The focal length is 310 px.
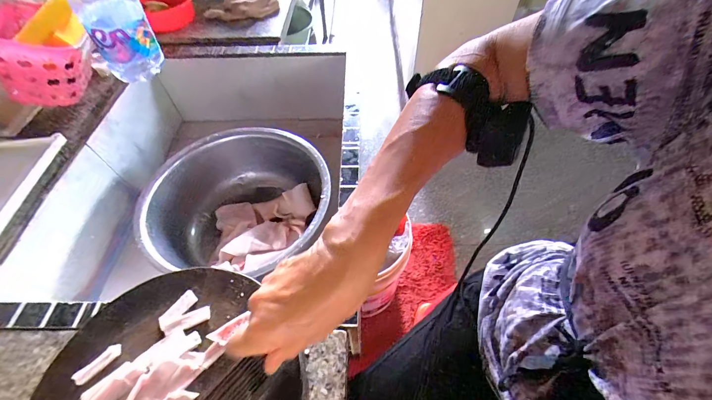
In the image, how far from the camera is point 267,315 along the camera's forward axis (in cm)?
22.5

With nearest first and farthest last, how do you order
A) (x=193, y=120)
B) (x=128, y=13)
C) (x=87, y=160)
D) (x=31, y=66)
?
(x=128, y=13)
(x=31, y=66)
(x=87, y=160)
(x=193, y=120)

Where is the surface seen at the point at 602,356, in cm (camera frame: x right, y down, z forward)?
(20.9, 13.2, 26.6)

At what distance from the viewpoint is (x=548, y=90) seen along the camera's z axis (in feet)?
0.798

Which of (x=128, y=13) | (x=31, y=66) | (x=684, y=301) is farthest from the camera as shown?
(x=31, y=66)

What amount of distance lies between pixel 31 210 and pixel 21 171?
2.33 inches

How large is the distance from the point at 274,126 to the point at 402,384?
27.70 inches

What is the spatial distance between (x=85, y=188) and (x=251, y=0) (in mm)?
547

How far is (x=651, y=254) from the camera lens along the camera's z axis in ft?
0.660

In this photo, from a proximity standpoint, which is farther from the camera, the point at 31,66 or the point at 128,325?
the point at 31,66

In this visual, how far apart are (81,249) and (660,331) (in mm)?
758

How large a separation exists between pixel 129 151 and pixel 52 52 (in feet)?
0.785

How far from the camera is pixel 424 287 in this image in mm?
1058

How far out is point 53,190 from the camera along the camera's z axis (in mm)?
523

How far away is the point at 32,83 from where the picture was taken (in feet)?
1.542

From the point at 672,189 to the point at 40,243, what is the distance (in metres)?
0.754

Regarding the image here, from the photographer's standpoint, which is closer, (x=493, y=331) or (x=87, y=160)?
(x=493, y=331)

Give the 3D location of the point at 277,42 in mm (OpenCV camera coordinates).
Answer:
(-182, -362, 724)

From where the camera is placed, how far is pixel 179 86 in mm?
768

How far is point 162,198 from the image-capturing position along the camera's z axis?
0.575 m

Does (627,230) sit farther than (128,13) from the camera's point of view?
No

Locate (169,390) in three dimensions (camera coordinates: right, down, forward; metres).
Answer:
(-0.177, 0.180, 0.298)

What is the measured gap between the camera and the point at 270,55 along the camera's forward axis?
2.301ft
